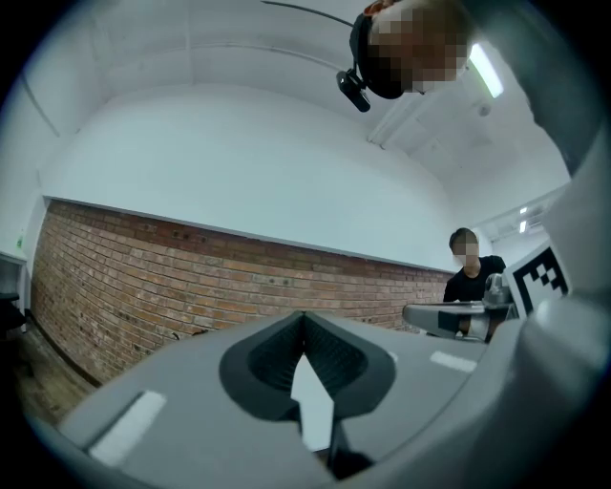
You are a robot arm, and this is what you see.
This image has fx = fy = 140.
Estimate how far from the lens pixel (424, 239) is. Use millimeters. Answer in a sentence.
Along the camera's viewing axis, pixel (424, 239) is 1220 millimeters out.
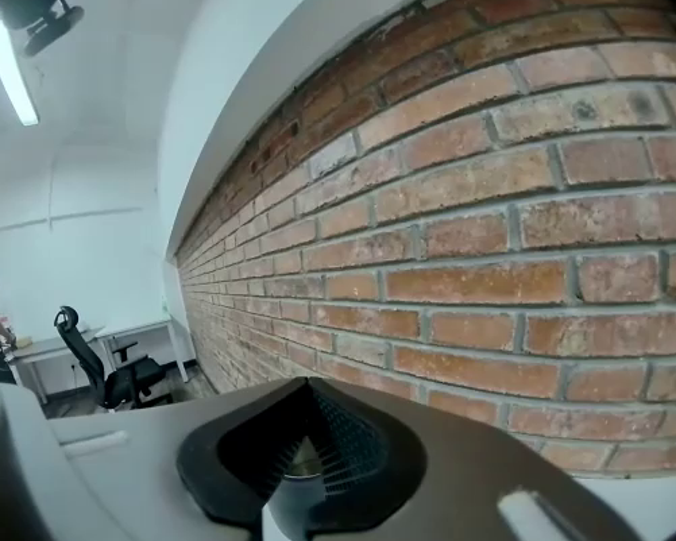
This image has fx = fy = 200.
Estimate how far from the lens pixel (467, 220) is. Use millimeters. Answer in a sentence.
Along the camera's viewing axis, pixel (467, 220) is 220 millimeters out.
